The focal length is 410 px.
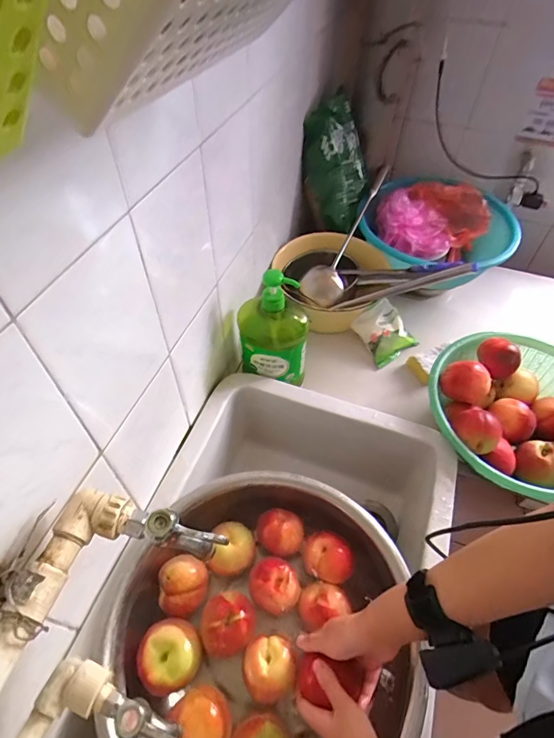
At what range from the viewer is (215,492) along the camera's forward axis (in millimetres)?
592

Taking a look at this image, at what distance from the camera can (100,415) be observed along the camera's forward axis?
1.408 ft

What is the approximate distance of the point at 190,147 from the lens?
44.7cm

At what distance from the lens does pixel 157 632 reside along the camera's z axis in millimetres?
520

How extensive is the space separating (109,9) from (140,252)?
0.264 meters

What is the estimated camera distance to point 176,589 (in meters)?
0.552

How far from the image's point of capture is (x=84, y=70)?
7.04 inches

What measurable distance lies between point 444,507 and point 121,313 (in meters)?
0.512

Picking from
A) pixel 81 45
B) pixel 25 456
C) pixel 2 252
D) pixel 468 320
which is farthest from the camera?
pixel 468 320

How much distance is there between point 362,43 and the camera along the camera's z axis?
817 millimetres

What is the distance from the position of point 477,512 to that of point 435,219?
643 millimetres

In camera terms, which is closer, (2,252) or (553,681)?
(2,252)

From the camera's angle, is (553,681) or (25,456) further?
(553,681)

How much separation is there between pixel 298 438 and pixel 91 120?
25.58 inches

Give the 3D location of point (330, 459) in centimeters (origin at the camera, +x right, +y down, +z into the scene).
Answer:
(10.3, 17.5, 79.7)

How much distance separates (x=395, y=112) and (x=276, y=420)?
2.379 feet

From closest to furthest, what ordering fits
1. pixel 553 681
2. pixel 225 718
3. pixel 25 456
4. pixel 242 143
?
1. pixel 25 456
2. pixel 553 681
3. pixel 225 718
4. pixel 242 143

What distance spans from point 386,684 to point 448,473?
285 mm

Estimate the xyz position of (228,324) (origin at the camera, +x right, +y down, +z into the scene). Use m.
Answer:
(-0.084, -0.078, 0.715)

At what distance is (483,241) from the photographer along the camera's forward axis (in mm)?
899

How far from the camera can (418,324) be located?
2.930ft

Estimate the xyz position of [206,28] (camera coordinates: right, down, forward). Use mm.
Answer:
(-35, -168, 204)

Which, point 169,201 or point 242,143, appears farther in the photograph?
point 242,143
